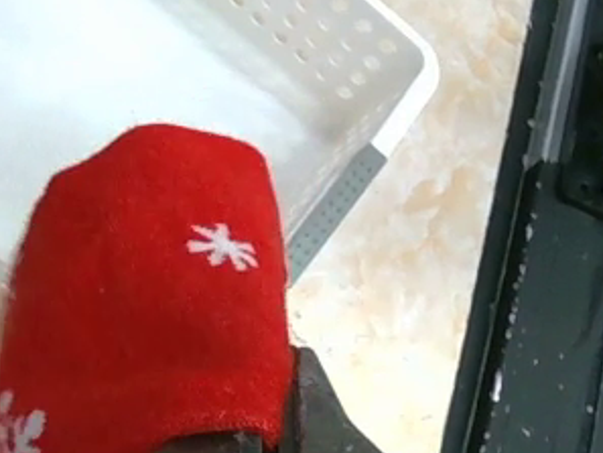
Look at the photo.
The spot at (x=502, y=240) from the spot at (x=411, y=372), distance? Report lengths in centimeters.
My estimate is 10.3 cm.
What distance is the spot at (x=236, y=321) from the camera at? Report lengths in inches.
Somewhere near 4.5 in.
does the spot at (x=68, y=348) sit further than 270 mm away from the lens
No
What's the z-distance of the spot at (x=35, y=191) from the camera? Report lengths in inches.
16.3 in, roughly.
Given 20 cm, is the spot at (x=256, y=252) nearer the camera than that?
Yes
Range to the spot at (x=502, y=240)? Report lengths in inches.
It's 20.1 in away.
